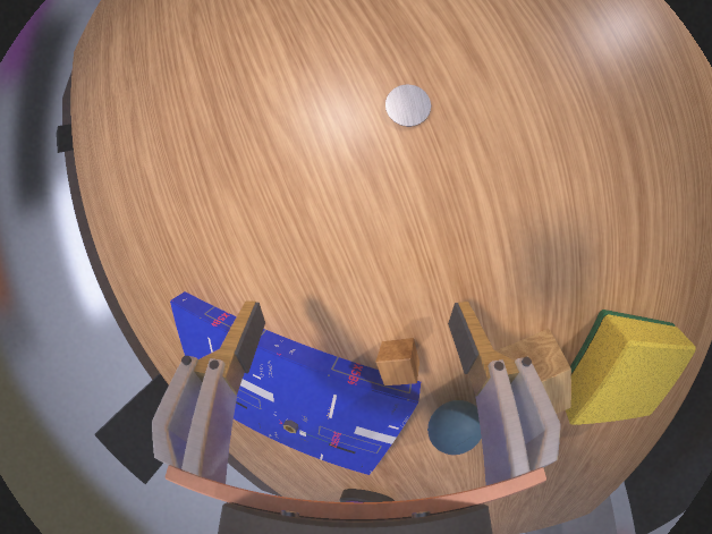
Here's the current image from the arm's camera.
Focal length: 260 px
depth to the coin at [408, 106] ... 0.11 metres
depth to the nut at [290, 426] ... 0.20 metres
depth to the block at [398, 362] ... 0.14 metres
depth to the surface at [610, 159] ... 0.08 metres
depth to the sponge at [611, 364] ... 0.09 metres
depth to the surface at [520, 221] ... 0.11 metres
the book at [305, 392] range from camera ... 0.18 metres
